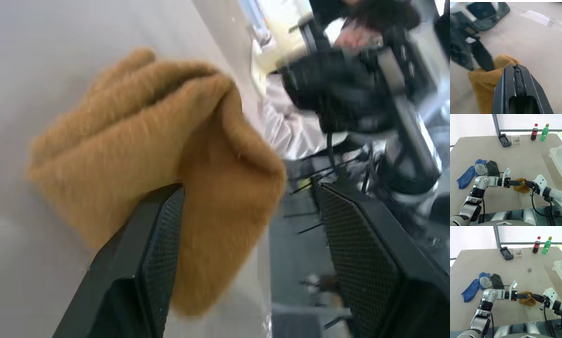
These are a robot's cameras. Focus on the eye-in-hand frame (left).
| deeper object, point 342,87 vs point 66,256 | point 342,87 |
| 3D dist the sock at 163,169 to point 185,303 (millimetres) | 48 |
| point 149,33 distance from lens (millimetres) | 190 |
| distance from camera to the sock at 163,169 (millimetres) | 90 |
| distance point 93,138 to point 149,33 (millimetres) | 143 |
